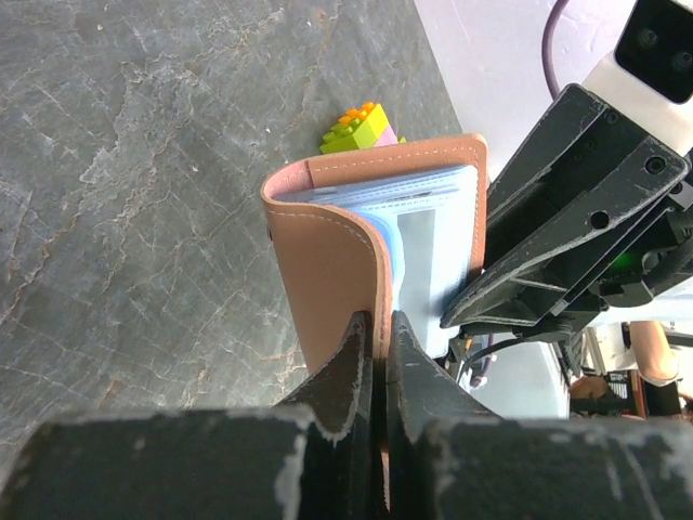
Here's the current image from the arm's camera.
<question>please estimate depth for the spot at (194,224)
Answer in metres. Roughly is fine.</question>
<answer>0.25 meters</answer>
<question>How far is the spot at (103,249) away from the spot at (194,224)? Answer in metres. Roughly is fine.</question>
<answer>0.05 meters</answer>
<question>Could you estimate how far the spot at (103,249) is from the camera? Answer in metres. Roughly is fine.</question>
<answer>0.21 meters</answer>
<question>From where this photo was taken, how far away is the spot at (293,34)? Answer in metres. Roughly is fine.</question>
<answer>0.36 meters</answer>
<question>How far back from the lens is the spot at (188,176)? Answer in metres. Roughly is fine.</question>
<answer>0.26 meters</answer>
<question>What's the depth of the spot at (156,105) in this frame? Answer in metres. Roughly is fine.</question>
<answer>0.25 meters</answer>
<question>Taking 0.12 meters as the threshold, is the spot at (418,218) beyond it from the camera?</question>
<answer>Yes</answer>
